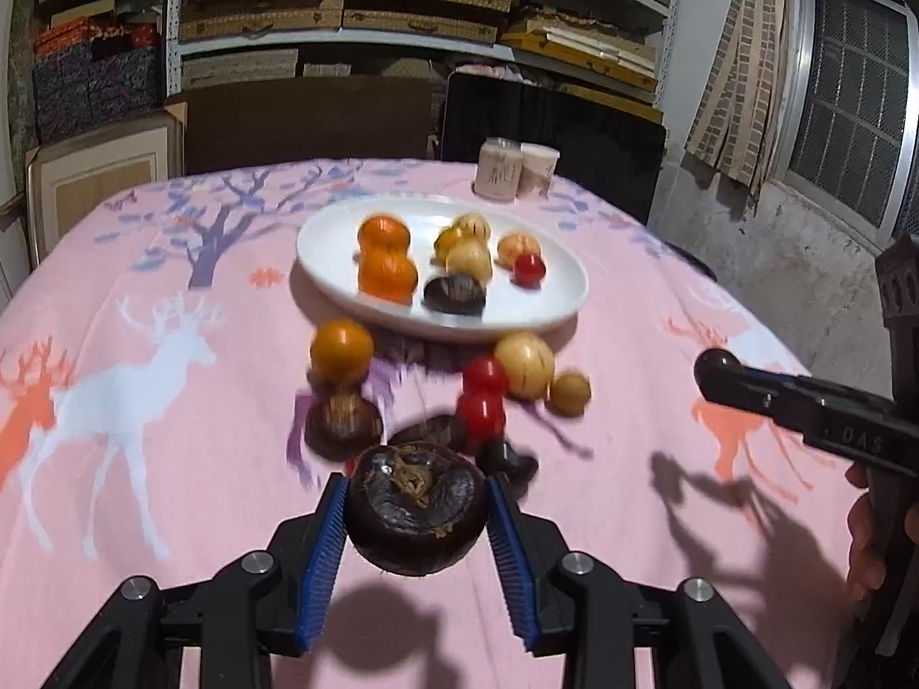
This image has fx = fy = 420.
Since the red cherry tomato at (x=483, y=375) won't move, the white oval plate at (x=326, y=244) must go to the right in the image to meet it.
depth from camera, the dark wrinkled fruit at (x=416, y=499) vs the white oval plate at (x=326, y=244): closer
Looking at the image, the red cherry tomato at (x=483, y=375) is positioned relative to the white oval plate at (x=326, y=244) in this vertical direction: down.
The position of the red cherry tomato at (x=483, y=375), relative to the dark wrinkled fruit at (x=416, y=499) in the camera's left/right, up/down and forward/back directions, is 4.0 centimeters right, 3.6 centimeters up and 13.6 centimeters forward.
